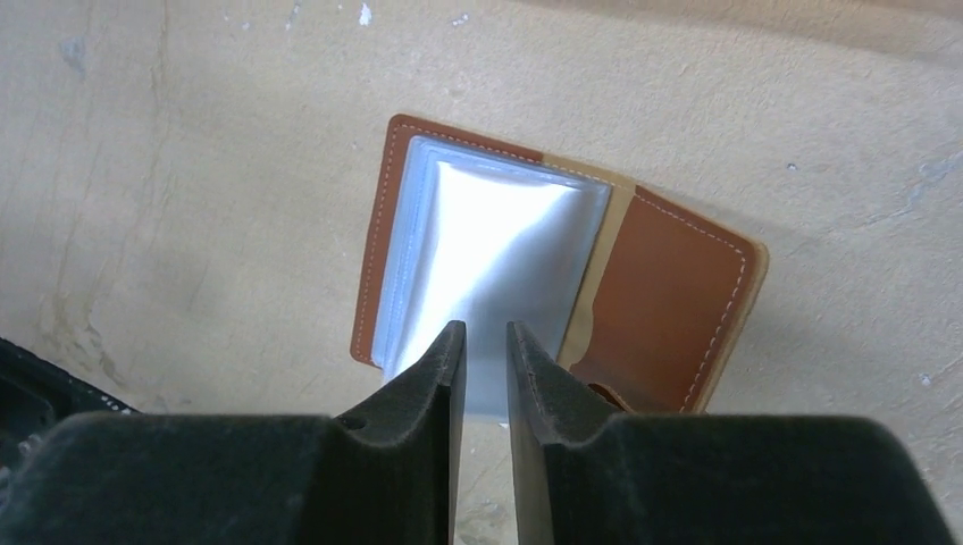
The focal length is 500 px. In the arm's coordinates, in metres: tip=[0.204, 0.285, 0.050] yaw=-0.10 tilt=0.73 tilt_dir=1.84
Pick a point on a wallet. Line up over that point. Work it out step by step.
Wallet: pixel (656, 277)
Going straight down, the gripper lands at: (510, 307)
Gap right in the image ~ 0.048 m
Gap up in the image ~ 0.012 m
Image right, in the arm's axes = (cos(yaw), sin(yaw)) = (cos(-0.10), sin(-0.10)) = (0.995, -0.100)
Image up, in the arm's axes = (-sin(yaw), cos(yaw)) = (0.100, 0.995)
Move = gap right * image right + gap up * image up = 0.048 * (0.995, -0.100) + 0.012 * (0.100, 0.995) = (0.049, 0.007) m
New position = tip + move = (0.204, 0.285) + (0.049, 0.007) = (0.253, 0.292) m
Distance to move = sqrt(0.049**2 + 0.007**2) = 0.049 m
Lined up before the move (within 0.02 m)? 0.049 >= 0.02, so no
